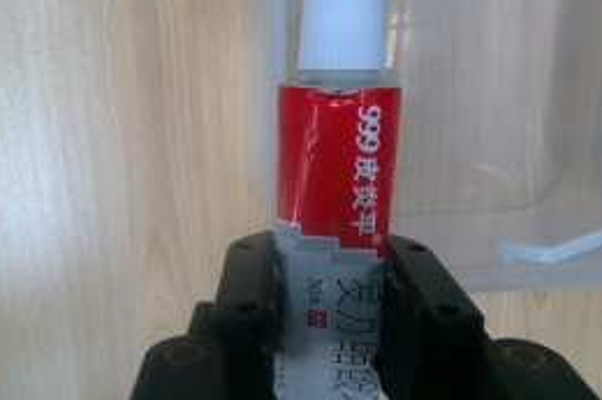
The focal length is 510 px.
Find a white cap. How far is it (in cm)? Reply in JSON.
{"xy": [341, 35], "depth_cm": 8.5}
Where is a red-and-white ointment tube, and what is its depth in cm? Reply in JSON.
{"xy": [339, 98], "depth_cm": 8.2}
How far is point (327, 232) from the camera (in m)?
0.088
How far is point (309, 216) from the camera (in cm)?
8.7
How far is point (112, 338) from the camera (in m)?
0.262
